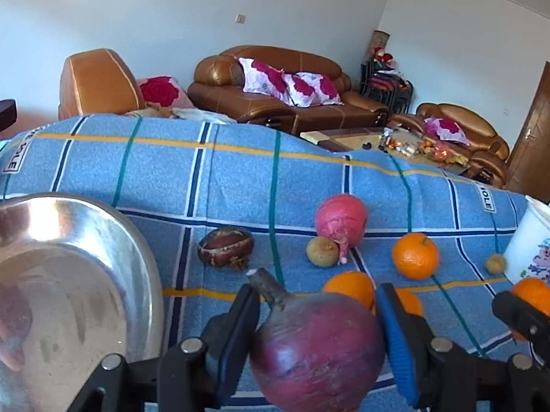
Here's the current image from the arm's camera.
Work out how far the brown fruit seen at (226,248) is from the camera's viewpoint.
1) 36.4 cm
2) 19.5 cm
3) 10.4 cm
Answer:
2
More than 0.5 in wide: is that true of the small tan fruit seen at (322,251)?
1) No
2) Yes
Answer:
2
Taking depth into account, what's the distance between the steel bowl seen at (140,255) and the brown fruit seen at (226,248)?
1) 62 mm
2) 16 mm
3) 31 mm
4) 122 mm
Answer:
1
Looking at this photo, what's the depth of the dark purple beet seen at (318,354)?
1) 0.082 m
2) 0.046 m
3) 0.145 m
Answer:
1
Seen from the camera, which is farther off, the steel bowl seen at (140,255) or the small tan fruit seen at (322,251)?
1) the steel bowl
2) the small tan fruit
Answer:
2
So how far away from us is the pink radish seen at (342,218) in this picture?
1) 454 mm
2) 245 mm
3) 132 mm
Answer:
2
